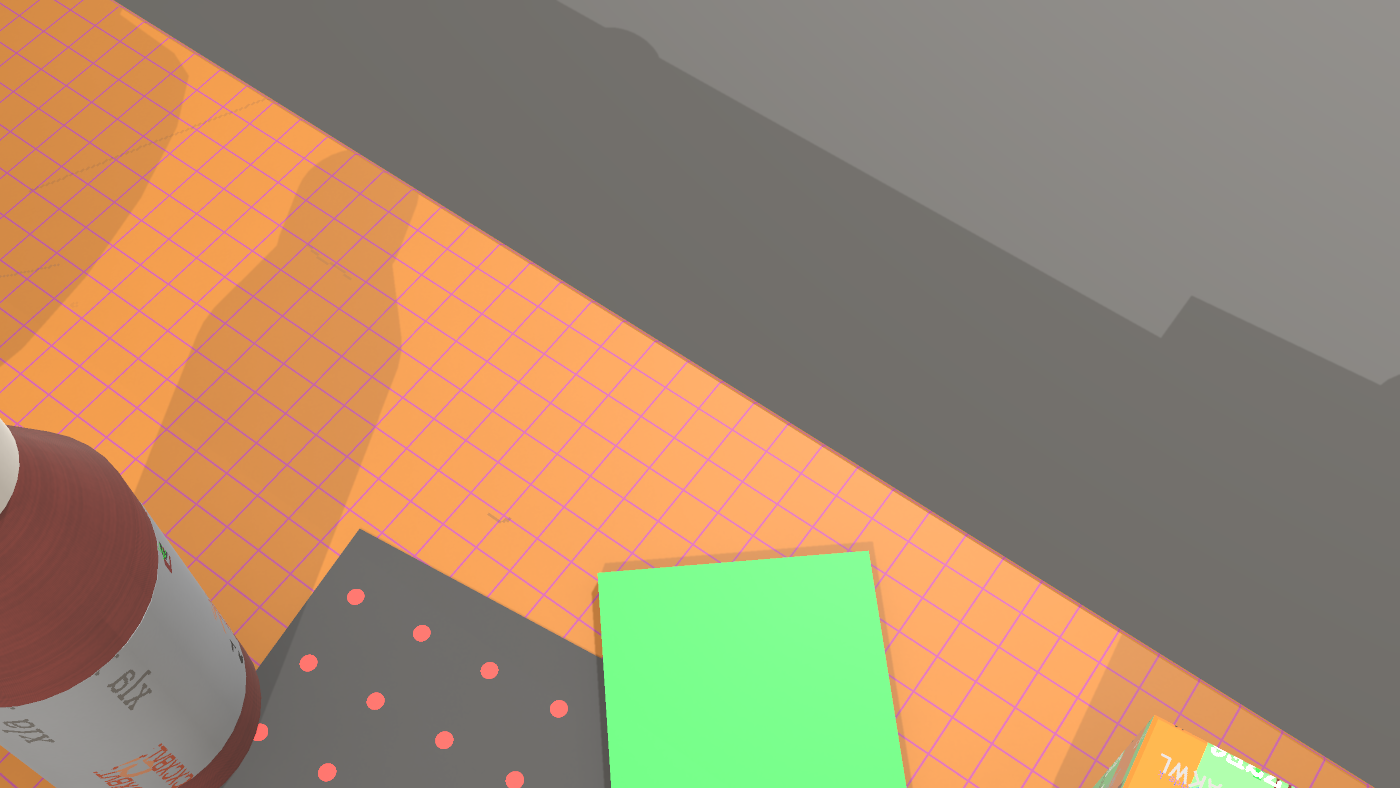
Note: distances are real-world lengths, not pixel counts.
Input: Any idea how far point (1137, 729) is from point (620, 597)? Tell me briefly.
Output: Close to 12.9 cm.
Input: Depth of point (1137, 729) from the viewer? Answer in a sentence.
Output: I'd estimate 36.7 cm.
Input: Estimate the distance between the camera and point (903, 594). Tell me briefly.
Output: Looks like 38.3 cm.
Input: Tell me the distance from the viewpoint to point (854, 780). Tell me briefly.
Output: 35.5 cm from the camera.
